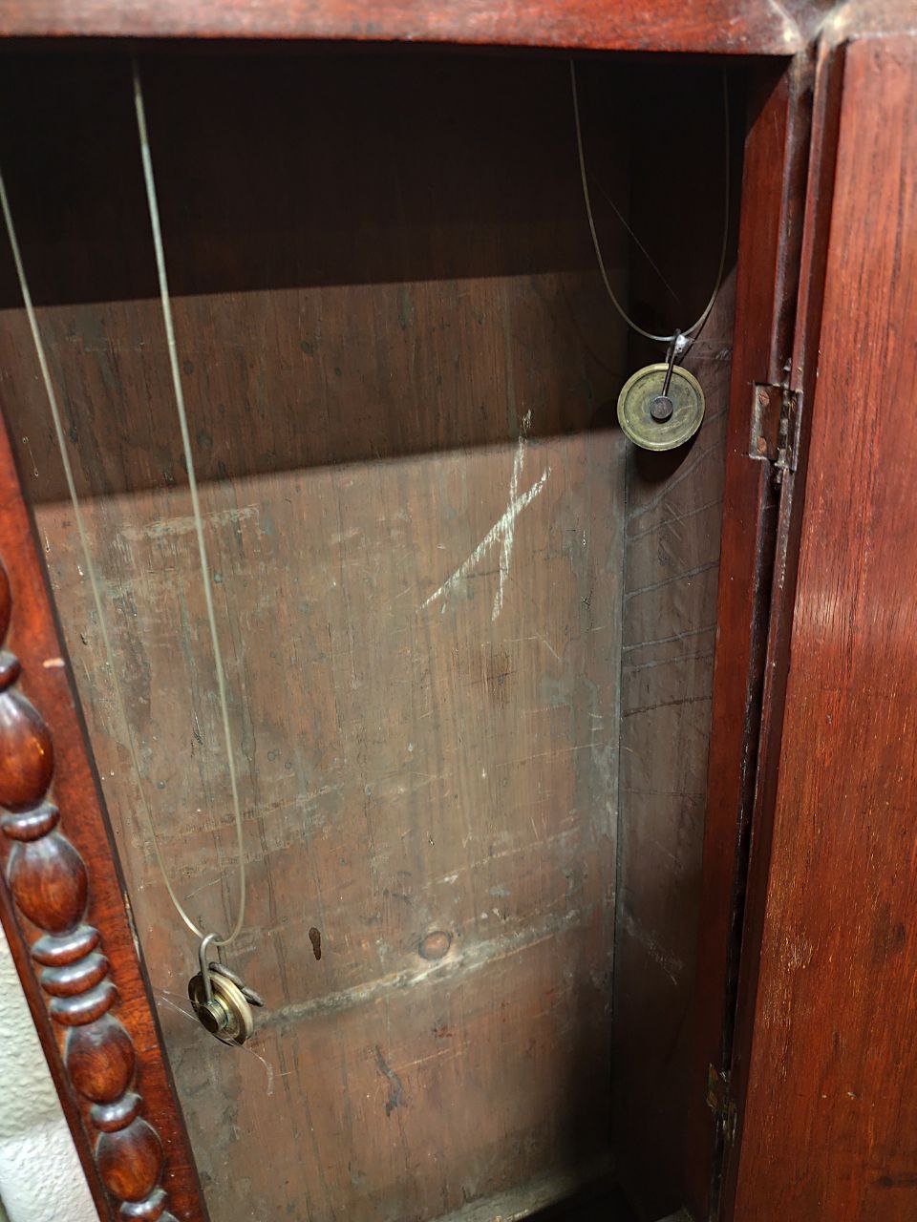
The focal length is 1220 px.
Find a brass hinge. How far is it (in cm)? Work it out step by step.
Location: (776, 427)
Endpoints: (773, 385), (778, 483)
Apparent size = sqrt((778 - 773)^2 + (483 - 385)^2) = 98 px
True size: about 5.1 cm
Depth = focal length * true size / apparent size = 1220 * 5.1 / 98 = 63.5 cm
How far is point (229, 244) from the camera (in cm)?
70.1
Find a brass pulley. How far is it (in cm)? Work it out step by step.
Location: (222, 1000)
Endpoints: (201, 942), (243, 1042)
Apparent size = sqrt((243 - 201)^2 + (1042 - 942)^2) = 108 px
True size: about 6.0 cm
Depth = focal length * true size / apparent size = 1220 * 6.0 / 108 = 67.8 cm
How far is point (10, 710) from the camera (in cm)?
49.8
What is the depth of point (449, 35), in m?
0.516
